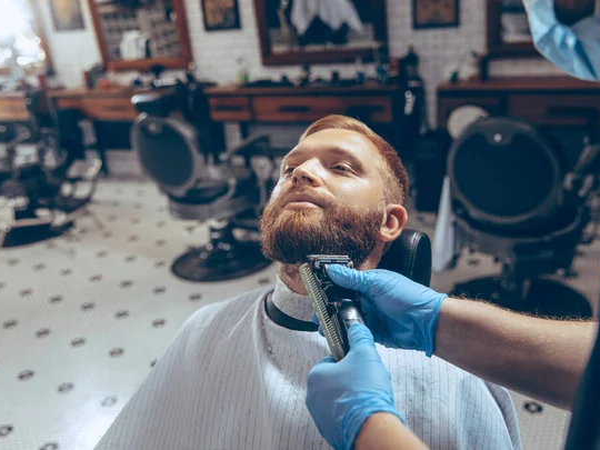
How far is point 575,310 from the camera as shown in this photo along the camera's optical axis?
2600 mm

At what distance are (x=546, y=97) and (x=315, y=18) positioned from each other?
1848mm

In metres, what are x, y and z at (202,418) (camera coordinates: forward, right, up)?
(1.25, -0.22, -0.44)

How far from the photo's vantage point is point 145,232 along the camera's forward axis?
13.7 feet

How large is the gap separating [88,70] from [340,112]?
284 centimetres

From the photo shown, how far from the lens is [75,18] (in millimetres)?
5364

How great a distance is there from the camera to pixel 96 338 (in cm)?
280

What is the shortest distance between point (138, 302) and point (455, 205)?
1.81 m

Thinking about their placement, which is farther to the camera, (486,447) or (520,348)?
(486,447)

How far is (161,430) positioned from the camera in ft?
4.23

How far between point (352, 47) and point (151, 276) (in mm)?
2203

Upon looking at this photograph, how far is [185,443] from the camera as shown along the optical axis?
4.11ft

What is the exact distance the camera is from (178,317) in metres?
2.93

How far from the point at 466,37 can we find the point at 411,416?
128 inches

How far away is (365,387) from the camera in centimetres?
77

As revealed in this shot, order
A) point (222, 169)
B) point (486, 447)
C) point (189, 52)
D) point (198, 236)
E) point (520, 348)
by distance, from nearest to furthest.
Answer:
point (520, 348) < point (486, 447) < point (222, 169) < point (198, 236) < point (189, 52)

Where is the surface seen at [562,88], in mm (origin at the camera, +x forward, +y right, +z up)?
(3041, 1441, 750)

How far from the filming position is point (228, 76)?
4760 mm

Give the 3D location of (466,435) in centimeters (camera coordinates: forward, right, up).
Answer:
(108, 32, -41)

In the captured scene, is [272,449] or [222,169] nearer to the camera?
[272,449]

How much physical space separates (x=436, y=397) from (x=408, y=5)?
3.37 m

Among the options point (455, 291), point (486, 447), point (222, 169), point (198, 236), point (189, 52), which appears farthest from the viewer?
point (189, 52)
